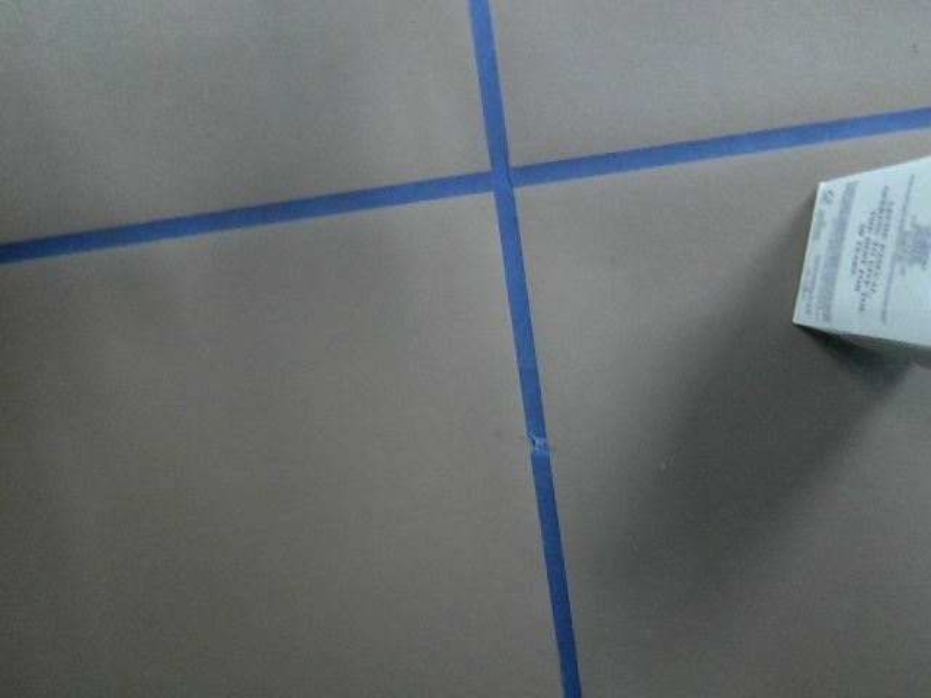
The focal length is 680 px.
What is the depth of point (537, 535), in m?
0.348
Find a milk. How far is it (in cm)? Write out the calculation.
Position in the image: (872, 262)
Endpoints: (861, 172), (861, 343)
Span in the image = 343 − 172 = 171 px
Actual span ≈ 7.4 cm
Depth = focal length × actual span ÷ span in the image = 680 × 7.4 ÷ 171 = 29.4 cm
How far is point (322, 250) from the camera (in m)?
0.329
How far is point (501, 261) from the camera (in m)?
0.331
